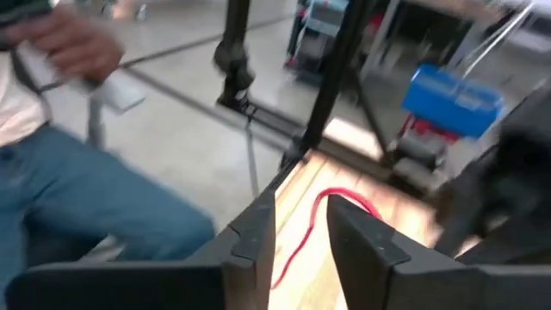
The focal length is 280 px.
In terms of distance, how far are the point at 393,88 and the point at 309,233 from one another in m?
2.917

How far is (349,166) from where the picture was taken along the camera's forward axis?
66.2 centimetres

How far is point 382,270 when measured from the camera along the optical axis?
61 millimetres

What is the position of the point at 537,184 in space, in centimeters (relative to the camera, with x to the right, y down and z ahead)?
(16.5, 1.8, 17.5)

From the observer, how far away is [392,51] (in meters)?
2.920

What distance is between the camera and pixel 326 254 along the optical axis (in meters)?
0.479

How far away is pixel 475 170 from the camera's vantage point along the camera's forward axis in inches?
8.16

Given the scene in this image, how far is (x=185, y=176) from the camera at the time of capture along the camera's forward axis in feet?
5.011

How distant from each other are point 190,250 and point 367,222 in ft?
2.011

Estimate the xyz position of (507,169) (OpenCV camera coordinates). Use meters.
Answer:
(0.157, 0.009, 0.187)

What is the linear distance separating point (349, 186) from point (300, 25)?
84.58 inches

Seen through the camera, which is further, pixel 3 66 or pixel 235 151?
pixel 235 151

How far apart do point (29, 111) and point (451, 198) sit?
0.897 m

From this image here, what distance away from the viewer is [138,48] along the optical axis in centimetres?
253.4

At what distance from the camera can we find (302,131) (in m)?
0.696

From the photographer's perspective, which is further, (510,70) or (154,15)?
(510,70)

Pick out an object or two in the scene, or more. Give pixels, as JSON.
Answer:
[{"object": "cord", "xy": [320, 197]}]

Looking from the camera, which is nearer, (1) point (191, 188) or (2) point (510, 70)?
(1) point (191, 188)
